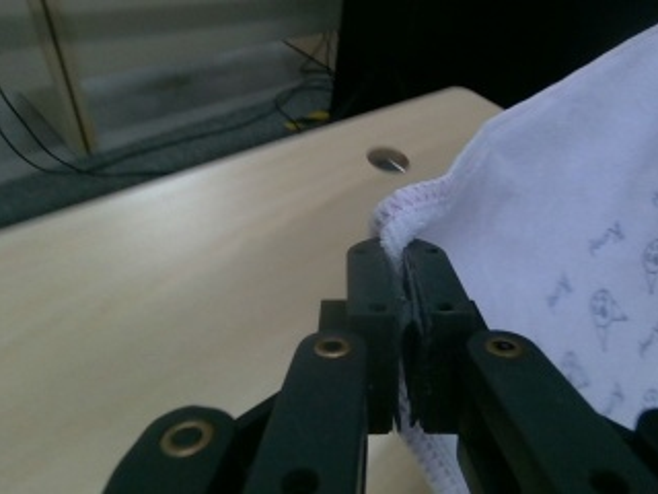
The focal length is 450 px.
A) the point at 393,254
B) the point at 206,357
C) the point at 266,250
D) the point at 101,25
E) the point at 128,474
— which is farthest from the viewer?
the point at 101,25

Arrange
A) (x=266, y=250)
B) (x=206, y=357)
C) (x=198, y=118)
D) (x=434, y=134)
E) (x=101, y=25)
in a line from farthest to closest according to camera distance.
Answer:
(x=198, y=118) → (x=101, y=25) → (x=434, y=134) → (x=266, y=250) → (x=206, y=357)

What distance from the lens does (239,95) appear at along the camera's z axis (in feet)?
6.037

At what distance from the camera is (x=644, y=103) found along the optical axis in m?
0.187

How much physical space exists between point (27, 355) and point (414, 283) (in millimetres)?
304

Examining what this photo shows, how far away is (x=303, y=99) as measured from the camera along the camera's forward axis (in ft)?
6.317

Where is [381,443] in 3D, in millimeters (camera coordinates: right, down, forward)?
(34, 126, 284)

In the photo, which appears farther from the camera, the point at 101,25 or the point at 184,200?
the point at 101,25

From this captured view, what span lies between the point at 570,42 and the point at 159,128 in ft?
4.308

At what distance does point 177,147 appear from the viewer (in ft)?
5.125

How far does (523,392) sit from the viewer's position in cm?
5.9

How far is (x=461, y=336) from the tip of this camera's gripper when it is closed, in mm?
38

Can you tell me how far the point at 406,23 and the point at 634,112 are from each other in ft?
3.720

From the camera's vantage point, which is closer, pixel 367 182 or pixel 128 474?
pixel 128 474

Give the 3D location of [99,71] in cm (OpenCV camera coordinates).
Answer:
(-67.7, -52.0, 134.5)

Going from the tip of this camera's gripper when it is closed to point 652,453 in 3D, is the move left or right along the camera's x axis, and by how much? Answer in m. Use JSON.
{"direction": "right", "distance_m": 0.024}

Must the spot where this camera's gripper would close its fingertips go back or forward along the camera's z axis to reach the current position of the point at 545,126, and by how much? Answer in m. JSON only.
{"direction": "forward", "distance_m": 0.058}

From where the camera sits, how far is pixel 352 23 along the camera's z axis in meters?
1.309

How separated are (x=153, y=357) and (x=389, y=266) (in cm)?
25.7

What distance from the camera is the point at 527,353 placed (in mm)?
67

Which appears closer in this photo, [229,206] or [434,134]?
[229,206]

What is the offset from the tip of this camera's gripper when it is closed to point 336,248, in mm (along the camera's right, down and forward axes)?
(-8, -7, 287)

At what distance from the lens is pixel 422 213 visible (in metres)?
0.126

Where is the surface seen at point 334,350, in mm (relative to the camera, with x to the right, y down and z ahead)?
(1, 17, 72)

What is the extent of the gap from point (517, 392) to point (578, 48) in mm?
1082

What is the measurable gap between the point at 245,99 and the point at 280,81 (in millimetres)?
231

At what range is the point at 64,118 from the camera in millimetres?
1378
